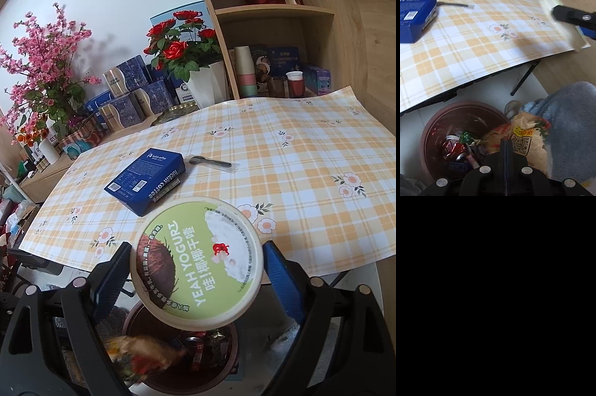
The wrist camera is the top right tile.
| measured depth of the surface at [562, 56] | 73.3 centimeters. |
| measured depth of the wrapped spoon at pixel [454, 4] | 30.8 centimeters. |
| measured depth of the blue coffee box at pixel [402, 19] | 17.9 centimeters. |
| measured depth of the surface at [524, 103] | 84.3 centimeters. |
| measured depth of the red can at pixel [452, 148] | 47.5 centimeters. |
| measured depth of the tub at pixel [564, 25] | 12.5 centimeters. |
